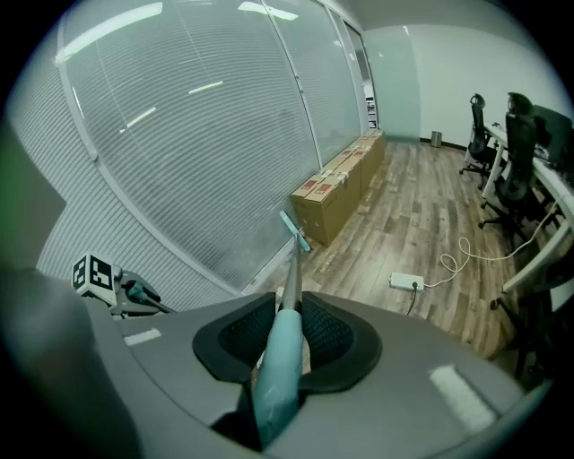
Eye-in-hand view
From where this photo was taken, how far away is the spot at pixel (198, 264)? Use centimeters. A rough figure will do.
about 64 cm
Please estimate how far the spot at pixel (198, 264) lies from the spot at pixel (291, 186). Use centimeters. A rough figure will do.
about 78 cm
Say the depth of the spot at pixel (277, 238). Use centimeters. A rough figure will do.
about 105 cm
